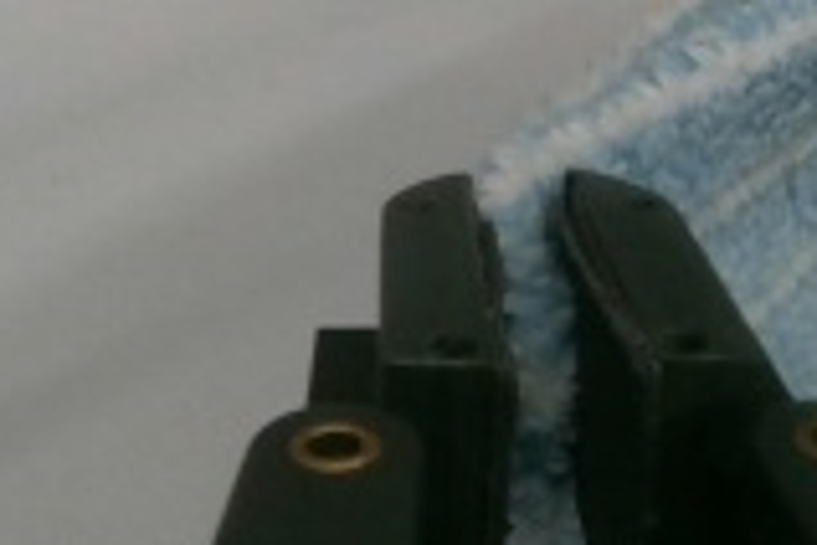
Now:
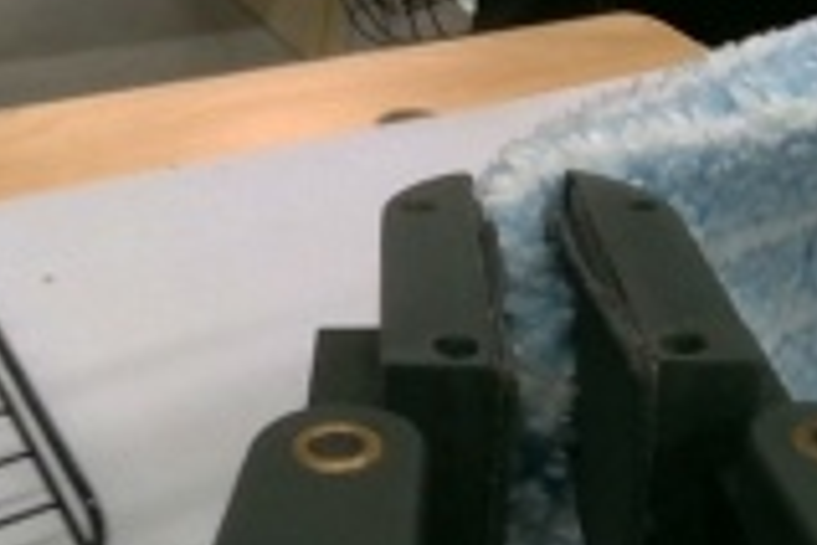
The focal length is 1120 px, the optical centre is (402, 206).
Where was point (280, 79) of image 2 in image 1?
out of view
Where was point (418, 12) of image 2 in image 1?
out of view
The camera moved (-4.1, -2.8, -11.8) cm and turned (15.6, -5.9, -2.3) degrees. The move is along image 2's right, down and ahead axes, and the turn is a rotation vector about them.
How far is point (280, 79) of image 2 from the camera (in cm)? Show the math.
Match in image 1: out of view, so can't triangulate
Estimated depth: about 59.1 cm
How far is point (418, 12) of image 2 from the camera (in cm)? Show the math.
Match in image 1: out of view, so can't triangulate
Estimated depth: about 199.5 cm
